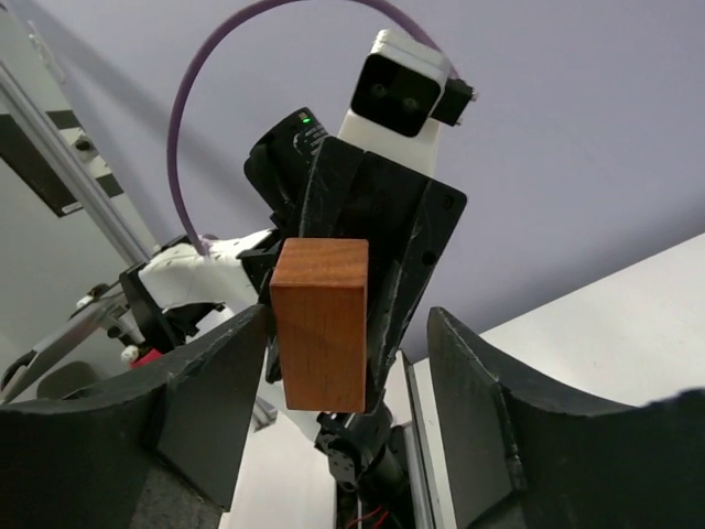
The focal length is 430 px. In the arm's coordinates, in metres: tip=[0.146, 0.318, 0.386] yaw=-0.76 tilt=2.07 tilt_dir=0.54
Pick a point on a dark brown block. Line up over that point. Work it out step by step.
Dark brown block: pixel (320, 280)
Where the gripper would land: (345, 316)
Error right in the image ≈ 0.002 m
Error up in the image ≈ -0.009 m, ignoring height (the point only appears above the landing spot because of the viewpoint)
Image right, in the arm's axes = (cos(yaw), sin(yaw)) = (cos(-0.76), sin(-0.76)) = (0.725, -0.689)
Image up, in the arm's axes = (-sin(yaw), cos(yaw)) = (0.689, 0.725)
Move = error right × image right + error up × image up = 0.002 × (0.725, -0.689) + (-0.009) × (0.689, 0.725) = (-0.005, -0.008) m
Target = tip + move = (0.146, 0.318) + (-0.005, -0.008) = (0.141, 0.310) m
Length of the move = √((-0.005)² + (-0.008)²) = 0.009 m
Lined up before moving (within 0.02 m)? 0.009 < 0.02, so yes
